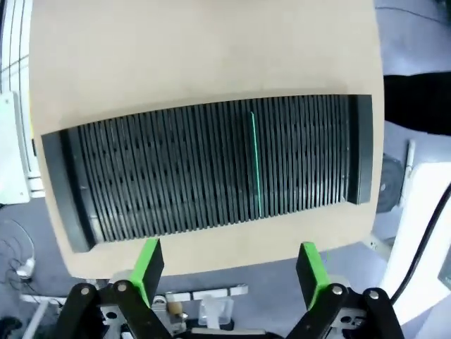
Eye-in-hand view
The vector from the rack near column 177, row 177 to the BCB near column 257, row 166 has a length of 11.3cm.
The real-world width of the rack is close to 17.5cm.
